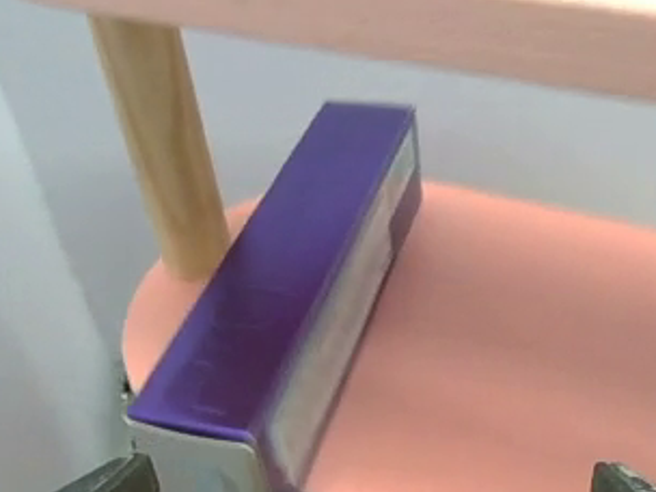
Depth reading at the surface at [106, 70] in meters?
0.306
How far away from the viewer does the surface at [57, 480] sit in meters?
0.480
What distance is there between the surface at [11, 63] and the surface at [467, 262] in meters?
0.292
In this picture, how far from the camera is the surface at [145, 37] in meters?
0.295
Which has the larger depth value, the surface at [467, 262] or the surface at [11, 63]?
surface at [11, 63]
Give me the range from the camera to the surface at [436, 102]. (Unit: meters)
0.516
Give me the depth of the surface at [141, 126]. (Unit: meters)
0.317
